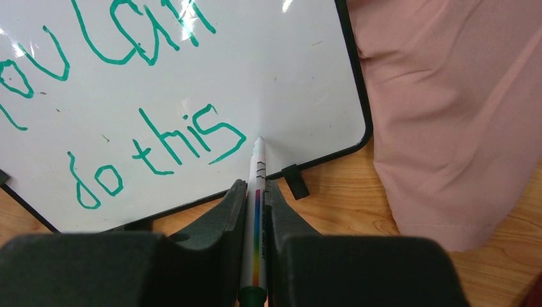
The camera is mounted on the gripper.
If I'm looking through this camera, how far away is point 484,28?
1) 0.19 meters
2) 0.11 meters
3) 0.33 meters
1
In this picture, how far from the camera is point 139,134?
1) 0.12 meters
2) 0.20 meters
2
What's the length of the vector from point 139,134 to point 309,134?
1) 0.03 meters
2) 0.04 meters
3) 0.08 meters
4) 0.13 meters
4
Please compute the straight-line distance between point 514,238 and point 317,151.
1) 0.15 meters
2) 0.10 meters
1
How much greater is the camera distance to point 317,151 than to point 332,70?
1) 0.02 meters
2) 0.06 meters
3) 0.01 meters
4) 0.03 meters
4
At what distance from the camera does point 309,134 appear?
1) 0.21 meters
2) 0.32 meters
1
Give me the range from the camera to point 504,83.
1) 0.13 meters
2) 0.08 meters
3) 0.20 meters
3
